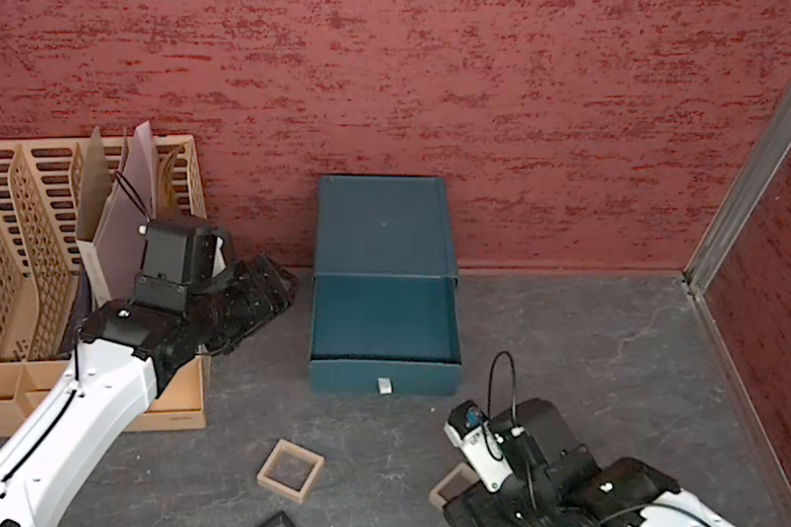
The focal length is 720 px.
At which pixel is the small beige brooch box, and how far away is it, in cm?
(293, 472), 99.0 cm
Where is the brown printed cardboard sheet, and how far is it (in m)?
(92, 173), 0.965 m
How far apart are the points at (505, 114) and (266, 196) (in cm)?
38.4
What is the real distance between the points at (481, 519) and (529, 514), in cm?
7.3
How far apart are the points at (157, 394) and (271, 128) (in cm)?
57.2
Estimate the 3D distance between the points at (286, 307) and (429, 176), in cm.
45.6
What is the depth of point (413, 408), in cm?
106.4
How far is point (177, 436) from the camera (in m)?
1.028
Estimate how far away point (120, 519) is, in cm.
95.5
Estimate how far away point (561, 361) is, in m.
1.124
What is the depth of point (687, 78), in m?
0.992
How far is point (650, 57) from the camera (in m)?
0.966
